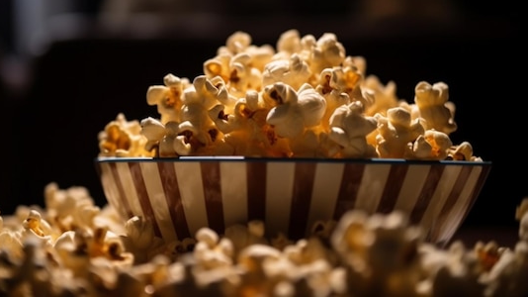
The pile of popcorn at 288,110 has a depth from the camera of 25.5 inches.
Measured along its longest side, the pile of popcorn at 288,110 is about 6.9 inches.
